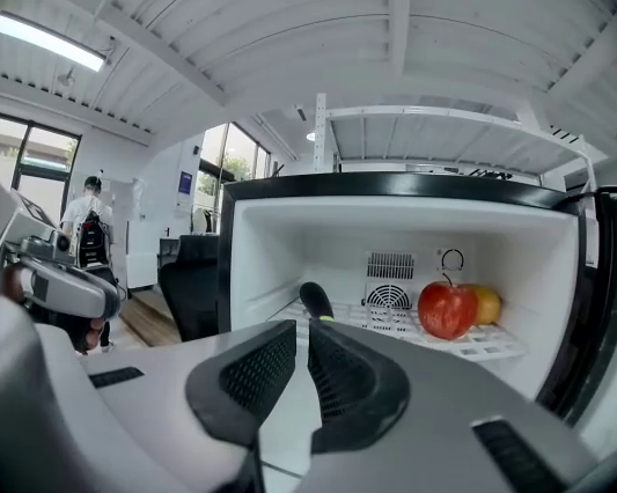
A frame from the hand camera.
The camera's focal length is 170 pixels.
Estimate the camera's range to the eggplant at 315,297. Use millimeters. -> 285 millimetres
What's the as-the-crow-flies distance from the red apple at 446,310 to pixel 263,390? Use millimeters. -> 207 millimetres
Range to pixel 197,269? Use millimeters. -> 853 millimetres
